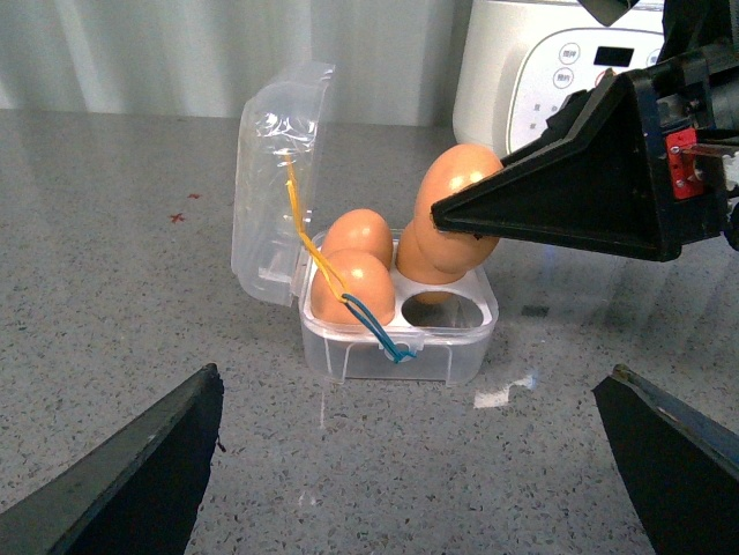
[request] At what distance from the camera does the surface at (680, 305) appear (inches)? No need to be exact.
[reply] 12 inches
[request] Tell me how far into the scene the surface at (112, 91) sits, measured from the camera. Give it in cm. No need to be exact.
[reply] 66 centimetres
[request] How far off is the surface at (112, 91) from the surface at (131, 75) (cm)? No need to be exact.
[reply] 4 centimetres
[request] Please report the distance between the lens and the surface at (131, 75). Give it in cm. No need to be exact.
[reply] 64 centimetres
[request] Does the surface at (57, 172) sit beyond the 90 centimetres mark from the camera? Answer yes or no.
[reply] No
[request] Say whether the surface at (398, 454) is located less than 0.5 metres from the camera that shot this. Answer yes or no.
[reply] Yes
